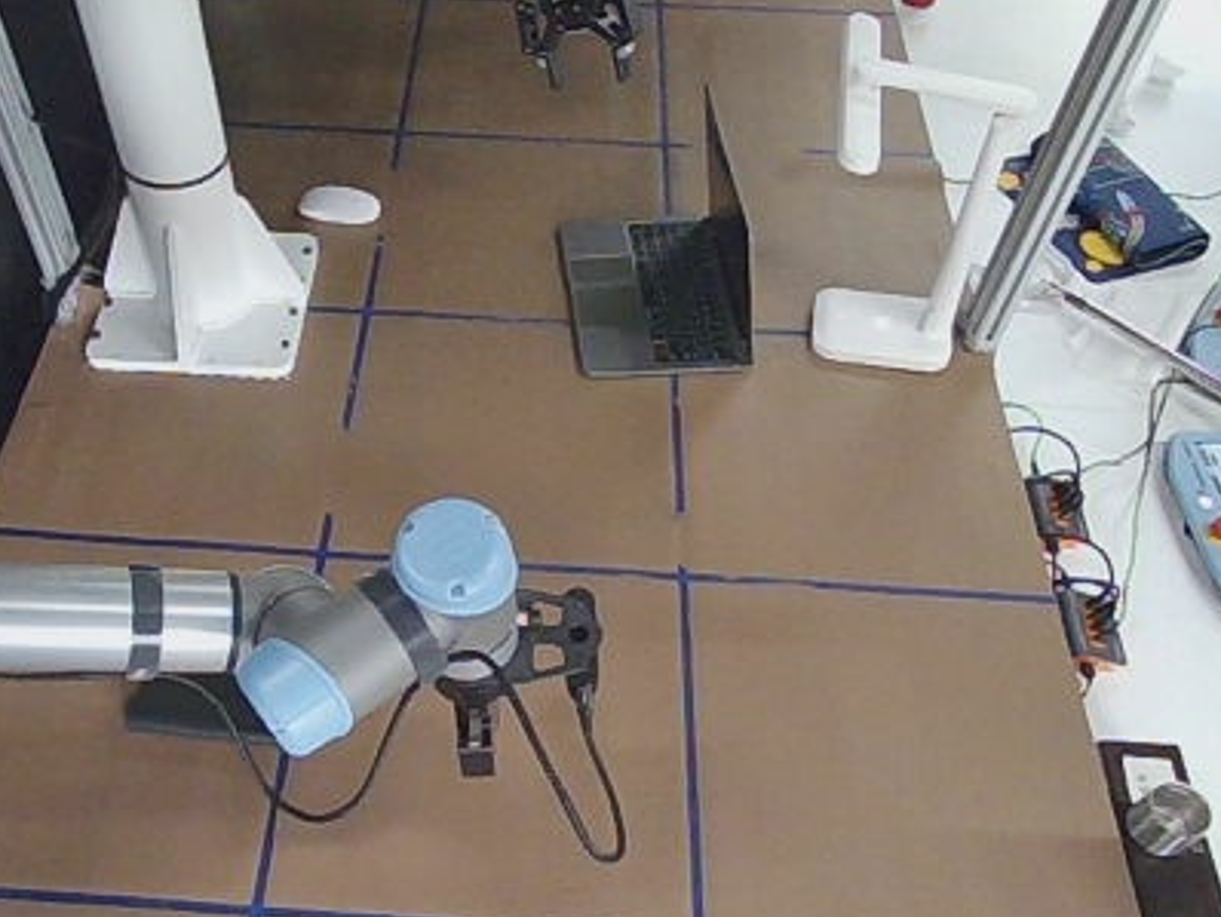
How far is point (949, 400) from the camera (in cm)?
139.1
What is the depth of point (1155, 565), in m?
1.38
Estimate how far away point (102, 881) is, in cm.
103.8
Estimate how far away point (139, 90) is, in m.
1.19
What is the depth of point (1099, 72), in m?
1.14
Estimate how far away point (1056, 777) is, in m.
1.09
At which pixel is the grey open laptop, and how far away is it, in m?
(676, 292), 1.495 m
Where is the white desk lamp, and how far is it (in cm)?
(860, 329), 143.4 cm
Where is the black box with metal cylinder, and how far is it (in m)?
(1164, 817), 1.083 m
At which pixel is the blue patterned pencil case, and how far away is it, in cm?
(1124, 222), 170.9 cm
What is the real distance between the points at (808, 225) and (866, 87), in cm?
41.9
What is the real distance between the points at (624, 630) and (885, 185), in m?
0.88
